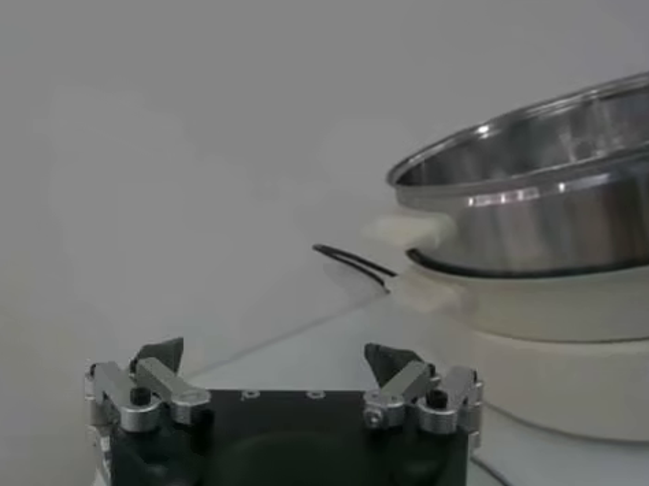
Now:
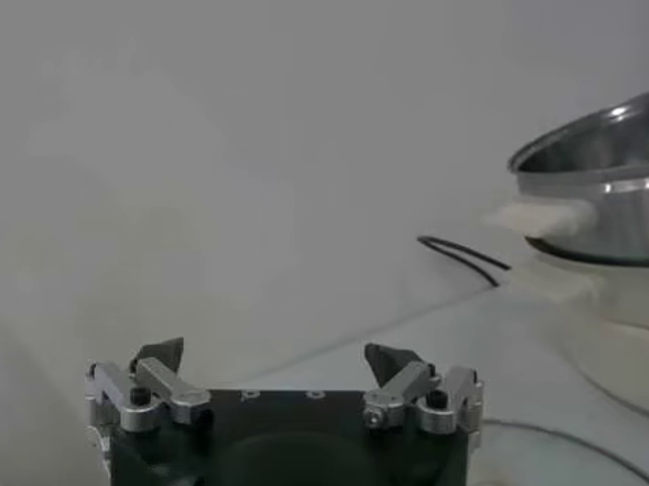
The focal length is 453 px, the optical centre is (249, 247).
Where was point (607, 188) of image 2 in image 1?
[470, 201]
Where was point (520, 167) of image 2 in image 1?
[398, 180]
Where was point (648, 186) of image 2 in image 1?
[503, 201]
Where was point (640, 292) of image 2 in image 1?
[497, 302]
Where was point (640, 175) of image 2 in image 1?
[495, 190]
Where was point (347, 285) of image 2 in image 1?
[242, 295]
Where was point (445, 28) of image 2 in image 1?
[335, 39]
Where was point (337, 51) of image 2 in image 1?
[229, 55]
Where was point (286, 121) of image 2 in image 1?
[177, 124]
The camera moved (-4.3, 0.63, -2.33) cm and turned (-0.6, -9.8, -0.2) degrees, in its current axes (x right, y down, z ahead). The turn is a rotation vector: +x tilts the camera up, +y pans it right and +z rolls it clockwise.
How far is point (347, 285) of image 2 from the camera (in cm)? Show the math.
Same point in image 1: (242, 295)
Lens distortion: small
With the camera's turn undone = (242, 295) rotated by (0.6, 9.8, 0.2) degrees = (320, 291)
Shift in x = 320 - 347 = -27 px
Pixels from centre = 320 - 249 = 71 px
Depth = (focal length * move right - pixels from centre * move ahead) / shift = (453 * (-4.3) - 71 * (-2.33)) / (-27) = (-1947.9 - (-165.43)) / (-27) = -1782.47 / (-27) = 66.0 cm
